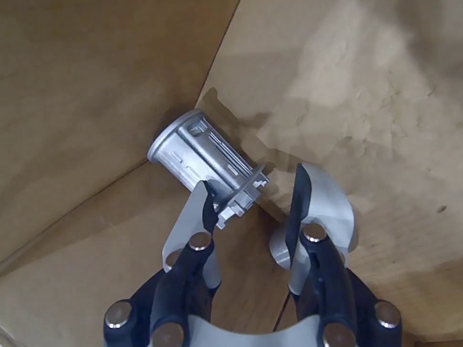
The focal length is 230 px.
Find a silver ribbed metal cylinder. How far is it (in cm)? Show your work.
Location: (205, 156)
Opposite edges: (187, 188), (230, 144)
Apparent size = √((230 − 187)² + (188 − 144)²) = 62 px
Real size ≈ 3.6 cm
Distance from the camera = focal length × real size / apparent size = 230 × 3.6 / 62 = 13.4 cm
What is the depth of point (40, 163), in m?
0.084
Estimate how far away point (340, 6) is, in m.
0.097
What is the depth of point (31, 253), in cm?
10.7
